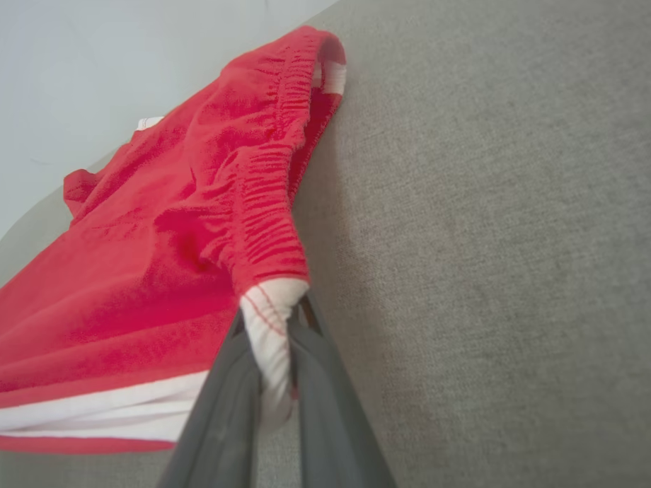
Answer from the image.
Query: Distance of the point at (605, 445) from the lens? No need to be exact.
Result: 0.09 meters
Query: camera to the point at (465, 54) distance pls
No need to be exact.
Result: 0.18 meters
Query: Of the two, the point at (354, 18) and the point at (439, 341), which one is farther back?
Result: the point at (354, 18)
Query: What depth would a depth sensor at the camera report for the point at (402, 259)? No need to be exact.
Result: 0.14 meters
